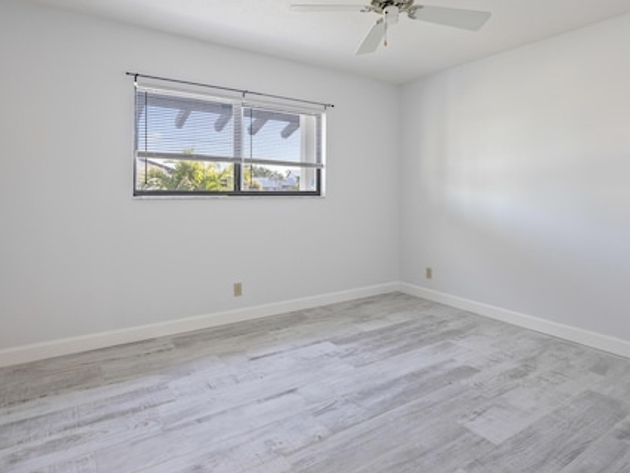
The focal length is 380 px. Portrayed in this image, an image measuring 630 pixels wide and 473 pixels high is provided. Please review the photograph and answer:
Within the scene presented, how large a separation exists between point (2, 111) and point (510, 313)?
4235mm

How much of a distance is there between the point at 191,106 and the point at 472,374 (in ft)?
9.66

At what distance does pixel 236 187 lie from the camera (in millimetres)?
3482

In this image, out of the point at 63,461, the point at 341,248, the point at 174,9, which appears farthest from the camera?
the point at 341,248

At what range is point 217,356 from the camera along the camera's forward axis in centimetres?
278

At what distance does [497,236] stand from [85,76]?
3.67m

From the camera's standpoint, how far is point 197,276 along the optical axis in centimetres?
329

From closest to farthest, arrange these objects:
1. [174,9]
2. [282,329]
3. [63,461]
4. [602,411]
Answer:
[63,461] < [602,411] < [174,9] < [282,329]

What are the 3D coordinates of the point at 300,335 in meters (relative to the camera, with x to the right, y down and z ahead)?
(-0.12, 0.80, 3.19)

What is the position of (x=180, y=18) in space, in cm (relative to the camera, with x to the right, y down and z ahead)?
(-100, -161, 273)

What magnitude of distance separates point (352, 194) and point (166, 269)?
2.06 m

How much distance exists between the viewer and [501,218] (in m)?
3.56

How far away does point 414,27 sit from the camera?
2.90 meters

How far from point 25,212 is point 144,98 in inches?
46.6

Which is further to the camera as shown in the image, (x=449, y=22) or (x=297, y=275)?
(x=297, y=275)

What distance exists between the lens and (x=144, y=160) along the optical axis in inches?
119

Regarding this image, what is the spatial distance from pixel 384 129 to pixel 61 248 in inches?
133

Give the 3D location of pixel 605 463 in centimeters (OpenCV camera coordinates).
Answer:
(125, 97, 174)

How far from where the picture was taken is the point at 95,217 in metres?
2.82

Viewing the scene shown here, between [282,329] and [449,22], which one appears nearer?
[449,22]

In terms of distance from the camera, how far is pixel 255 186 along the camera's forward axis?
3.61 m

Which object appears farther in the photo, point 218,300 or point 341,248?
point 341,248

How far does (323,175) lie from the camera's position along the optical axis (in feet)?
13.1
